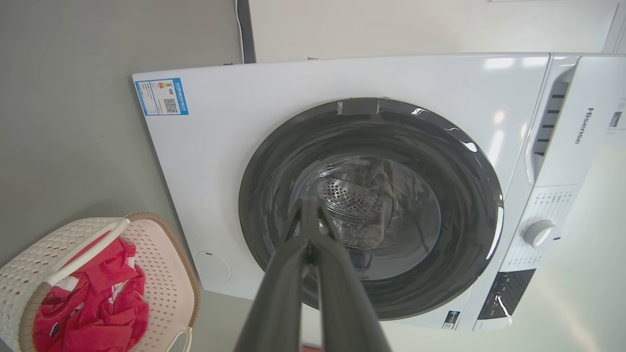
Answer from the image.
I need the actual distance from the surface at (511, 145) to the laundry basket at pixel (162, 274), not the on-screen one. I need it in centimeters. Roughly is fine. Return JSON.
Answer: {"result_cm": 72}
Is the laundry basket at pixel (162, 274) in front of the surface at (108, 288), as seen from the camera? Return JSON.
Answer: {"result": false}
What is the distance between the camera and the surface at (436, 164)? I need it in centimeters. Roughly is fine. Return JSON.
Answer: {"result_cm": 41}
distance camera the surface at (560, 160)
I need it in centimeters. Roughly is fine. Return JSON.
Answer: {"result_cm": 39}
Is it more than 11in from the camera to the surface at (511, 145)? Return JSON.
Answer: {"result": true}
